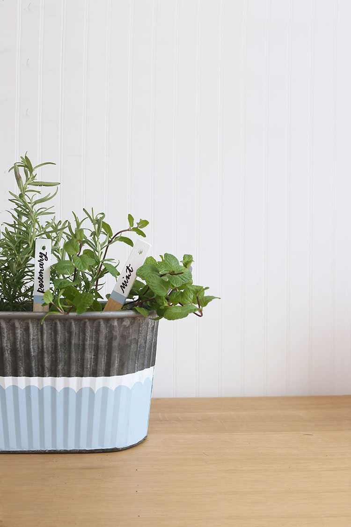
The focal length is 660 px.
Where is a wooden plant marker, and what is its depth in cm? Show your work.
Position in the image: (41, 272)
Endpoints: (39, 311), (43, 237)
Size in pixels = √((43 − 39)² + (311 − 237)²) = 74 px
True size ≈ 8.5 cm
Distance from the camera = focal length × true size ÷ size in pixels = 660 × 8.5 ÷ 74 = 75.8 cm
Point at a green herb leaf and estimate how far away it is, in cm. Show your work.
Position in the image: (179, 312)
Endpoints: (164, 315), (197, 308)
Size in pixels = √((197 − 164)² + (315 − 308)²) = 34 px
True size ≈ 3.9 cm
Distance from the camera = focal length × true size ÷ size in pixels = 660 × 3.9 ÷ 34 = 75.7 cm
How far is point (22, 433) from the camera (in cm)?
76.1
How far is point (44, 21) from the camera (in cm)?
101.1
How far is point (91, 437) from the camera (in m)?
0.765
